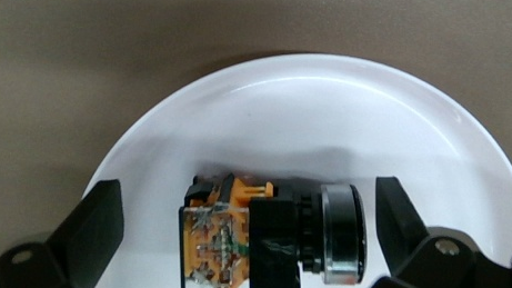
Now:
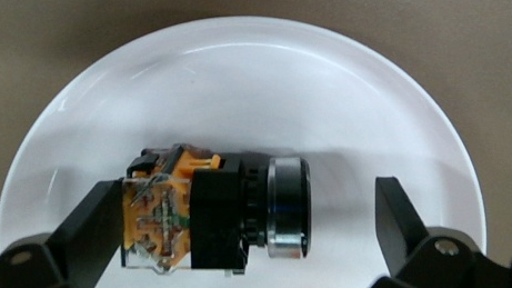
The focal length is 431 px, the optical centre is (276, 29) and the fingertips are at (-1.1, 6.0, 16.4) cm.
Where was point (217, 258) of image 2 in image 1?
[274, 285]
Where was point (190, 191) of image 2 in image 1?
[249, 220]
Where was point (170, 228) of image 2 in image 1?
[229, 256]
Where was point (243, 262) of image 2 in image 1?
out of view
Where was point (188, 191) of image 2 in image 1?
[247, 220]
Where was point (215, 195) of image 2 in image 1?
[272, 224]
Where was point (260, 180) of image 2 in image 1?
[314, 208]
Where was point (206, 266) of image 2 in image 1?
out of view
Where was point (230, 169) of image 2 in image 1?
[284, 197]
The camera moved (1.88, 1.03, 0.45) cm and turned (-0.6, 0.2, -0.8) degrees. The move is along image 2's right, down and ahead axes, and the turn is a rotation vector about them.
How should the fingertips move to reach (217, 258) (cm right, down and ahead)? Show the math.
Same point in image 1: (274, 285)
Lens distortion: small
Without the rotation = (274, 285) rotated by (0.6, -0.2, 0.8) degrees = (269, 279)
Shift in x = 269 − 217 = 52 px
Pixels from centre = 269 − 276 = -7 px
Depth = (focal length × move right − pixels from centre × move ahead) ÷ shift = (431 × 1.88 − (-7) × 0.45) ÷ 52 = (810.28 − (-3.15)) ÷ 52 = 813.43 ÷ 52 = 15.6 cm
Right of the camera = (x − centre x) × depth ÷ focal length = (217 − 276) × 15.6 ÷ 431 = -2.1 cm
Down from the camera = (y − centre y) × depth ÷ focal length = (258 − 29) × 15.6 ÷ 431 = 8.3 cm
From the fingertips = (right, down, depth) − fingertips = (-2.1, 8.3, 15.6) − (-1.1, 6.0, 16.4) = (-1.0, 2.3, -0.8) cm
Is that point where the fingertips would close? no
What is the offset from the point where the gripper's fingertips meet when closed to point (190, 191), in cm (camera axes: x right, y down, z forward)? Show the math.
Same point in image 1: (249, 220)
Lens distortion: small
Without the rotation = (249, 220) rotated by (0.6, -0.2, 0.8) degrees = (245, 214)
Shift in x = 245 − 190 = 55 px
Pixels from centre = 245 − 276 = -31 px
Depth = (focal length × move right − pixels from centre × move ahead) ÷ shift = (431 × 1.88 − (-31) × 0.45) ÷ 55 = (810.28 − (-13.95)) ÷ 55 = 824.23 ÷ 55 = 15.0 cm
Right of the camera = (x − centre x) × depth ÷ focal length = (190 − 276) × 15.0 ÷ 431 = -3.0 cm
Down from the camera = (y − centre y) × depth ÷ focal length = (191 − 29) × 15.0 ÷ 431 = 5.6 cm
From the fingertips = (right, down, depth) − fingertips = (-3.0, 5.6, 15.0) − (-1.1, 6.0, 16.4) = (-1.9, -0.4, -1.4) cm
Is that point where the fingertips would close? yes
